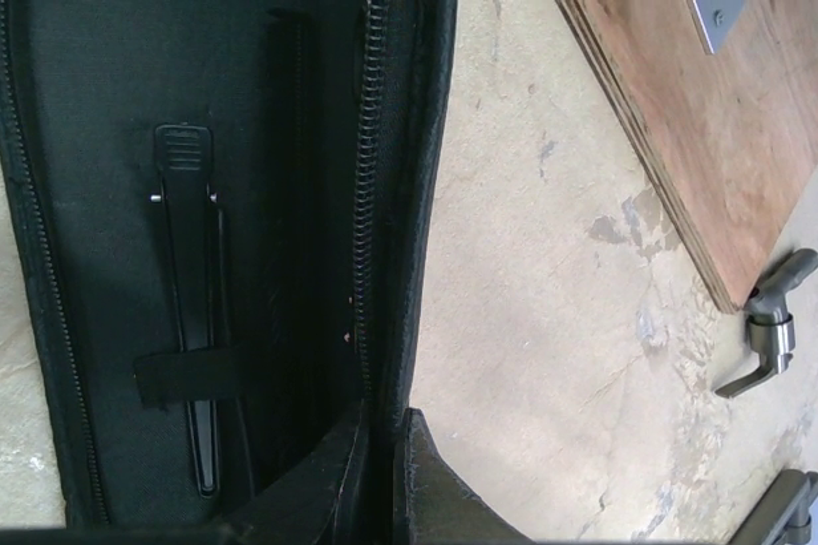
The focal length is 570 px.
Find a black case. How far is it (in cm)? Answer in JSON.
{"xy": [219, 126], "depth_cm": 16.7}
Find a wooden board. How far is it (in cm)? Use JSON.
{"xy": [731, 113], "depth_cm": 32.2}
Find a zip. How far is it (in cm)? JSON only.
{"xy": [39, 225], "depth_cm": 14.7}
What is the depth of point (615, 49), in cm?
25.0
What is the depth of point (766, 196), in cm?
37.2
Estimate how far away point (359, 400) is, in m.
0.141
